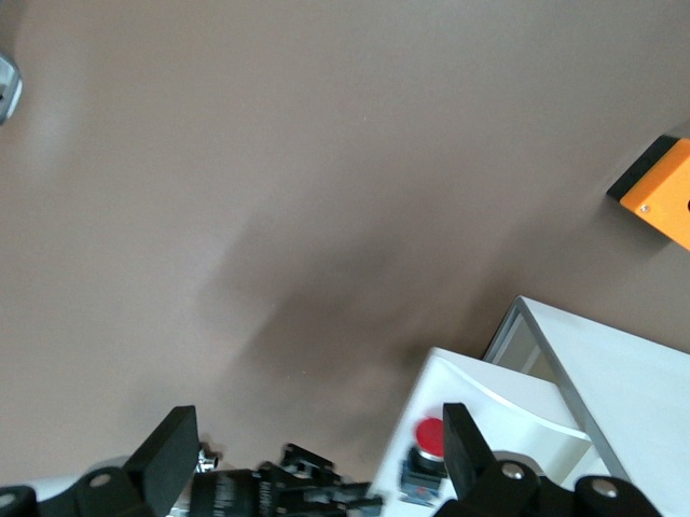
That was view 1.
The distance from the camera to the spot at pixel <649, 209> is 36 cm.
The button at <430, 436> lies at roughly 37 cm from the camera.
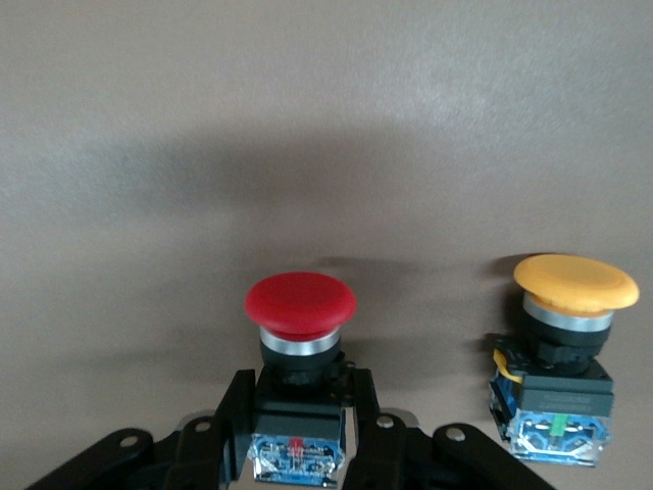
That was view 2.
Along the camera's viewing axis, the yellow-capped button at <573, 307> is 14 cm out.
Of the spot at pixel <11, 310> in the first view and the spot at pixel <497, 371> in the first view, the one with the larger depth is the spot at pixel <11, 310> in the first view.
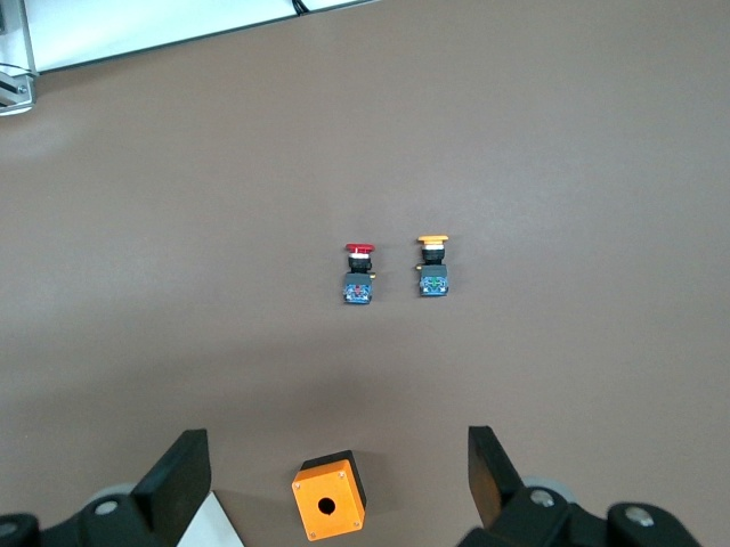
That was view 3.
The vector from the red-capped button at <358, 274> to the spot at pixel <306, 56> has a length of 31 cm.
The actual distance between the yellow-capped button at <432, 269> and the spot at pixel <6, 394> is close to 66 cm.
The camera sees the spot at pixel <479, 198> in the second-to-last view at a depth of 15 cm.
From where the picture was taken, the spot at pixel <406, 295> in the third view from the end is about 51 cm away.
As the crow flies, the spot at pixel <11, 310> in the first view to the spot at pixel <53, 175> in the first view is 25 cm.
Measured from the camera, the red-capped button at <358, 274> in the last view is 57 cm away.
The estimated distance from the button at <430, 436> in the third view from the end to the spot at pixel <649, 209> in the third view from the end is 28 cm.
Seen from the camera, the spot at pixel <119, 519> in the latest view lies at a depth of 10 cm.
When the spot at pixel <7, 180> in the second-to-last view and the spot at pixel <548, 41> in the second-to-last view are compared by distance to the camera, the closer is the spot at pixel <548, 41> in the second-to-last view.
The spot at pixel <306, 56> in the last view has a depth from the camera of 60 cm.
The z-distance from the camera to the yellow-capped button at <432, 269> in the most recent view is 56 cm.
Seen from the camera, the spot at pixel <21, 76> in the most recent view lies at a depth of 64 cm.
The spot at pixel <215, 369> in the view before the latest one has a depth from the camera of 19 cm.
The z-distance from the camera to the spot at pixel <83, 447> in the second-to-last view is 21 cm.
